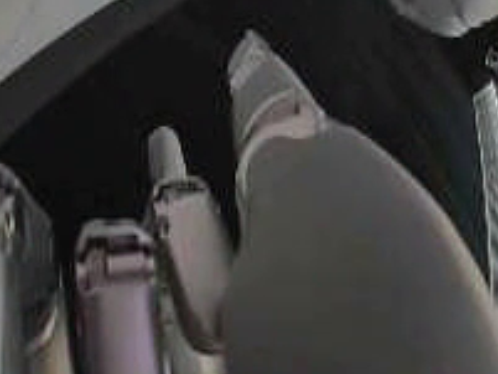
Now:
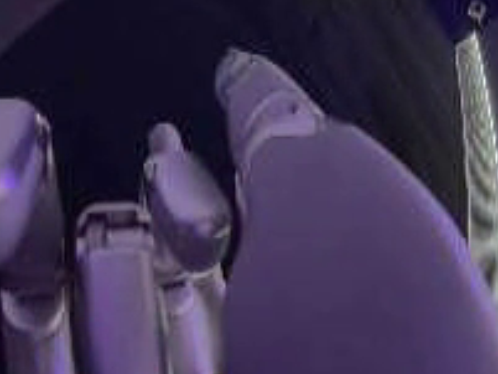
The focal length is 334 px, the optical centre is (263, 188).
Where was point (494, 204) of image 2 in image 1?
out of view
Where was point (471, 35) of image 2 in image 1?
[489, 86]
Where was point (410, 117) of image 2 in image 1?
[429, 173]
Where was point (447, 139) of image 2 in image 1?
[467, 193]
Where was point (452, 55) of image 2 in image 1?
[470, 107]
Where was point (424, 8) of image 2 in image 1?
[442, 62]
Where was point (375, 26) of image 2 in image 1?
[394, 82]
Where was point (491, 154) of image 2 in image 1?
out of view
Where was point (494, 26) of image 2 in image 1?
out of view
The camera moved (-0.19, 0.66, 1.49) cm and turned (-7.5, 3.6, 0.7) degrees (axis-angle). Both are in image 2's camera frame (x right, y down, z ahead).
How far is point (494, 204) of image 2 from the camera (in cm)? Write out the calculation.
Same point in image 1: out of view, so can't triangulate
Depth: about 152.3 cm
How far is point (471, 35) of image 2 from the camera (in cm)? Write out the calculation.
Same point in image 1: (489, 86)
Lens distortion: too large to triangulate
Depth: about 218.1 cm
